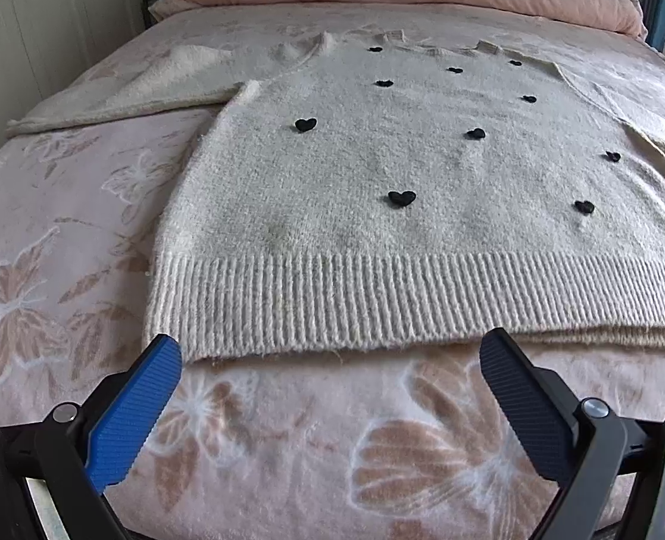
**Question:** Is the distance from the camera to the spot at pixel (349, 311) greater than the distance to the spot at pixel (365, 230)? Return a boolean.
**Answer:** False

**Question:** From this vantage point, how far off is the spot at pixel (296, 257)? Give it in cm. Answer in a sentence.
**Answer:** Along the camera's viewing axis, the spot at pixel (296, 257) is 21.4 cm out.

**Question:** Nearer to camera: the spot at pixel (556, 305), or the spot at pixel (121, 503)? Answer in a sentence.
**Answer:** Of the spot at pixel (556, 305) and the spot at pixel (121, 503), the one in front from the camera's view is the spot at pixel (121, 503).

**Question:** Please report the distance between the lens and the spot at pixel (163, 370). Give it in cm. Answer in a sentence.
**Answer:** In this image, the depth of the spot at pixel (163, 370) is roughly 9.8 cm.

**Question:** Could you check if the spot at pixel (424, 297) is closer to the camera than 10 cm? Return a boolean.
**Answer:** False

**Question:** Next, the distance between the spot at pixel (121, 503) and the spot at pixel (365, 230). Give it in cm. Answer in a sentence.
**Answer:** The spot at pixel (121, 503) and the spot at pixel (365, 230) sit about 21.8 cm from each other.

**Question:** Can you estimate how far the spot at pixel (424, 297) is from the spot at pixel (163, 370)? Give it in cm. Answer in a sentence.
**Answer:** The real-world distance between the spot at pixel (163, 370) and the spot at pixel (424, 297) is approximately 14.0 cm.

